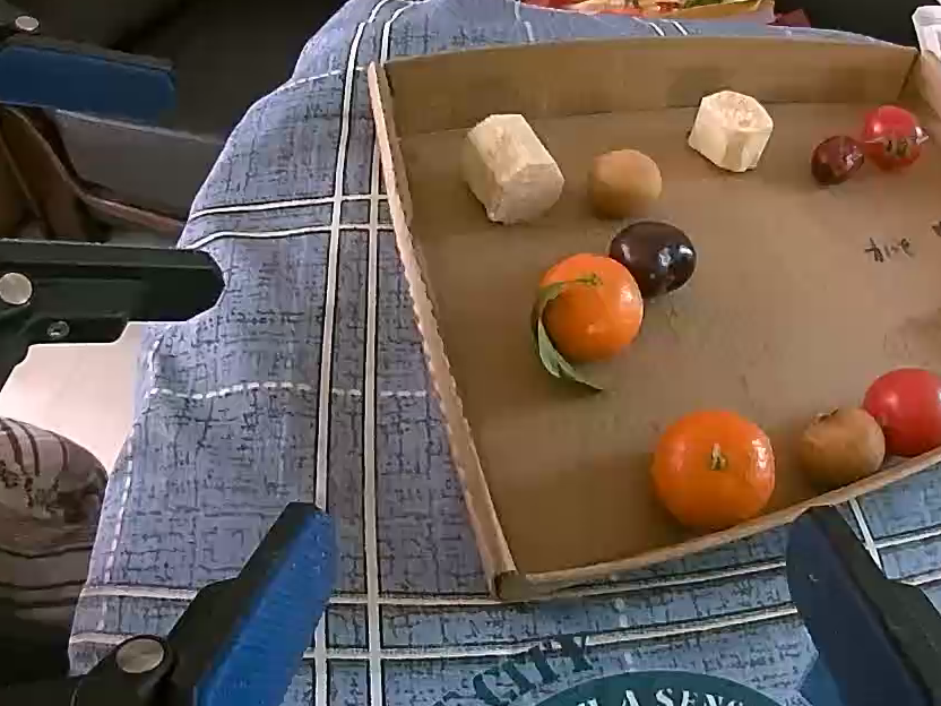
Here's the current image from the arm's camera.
If this photo were printed as a transparency, would the orange fruit at (711, 458) appear on the right or left when viewed face-up?
=> Right
Which side border of the image, right or left, has less space between it and the shallow cardboard box at (819, 290)?
=> Right
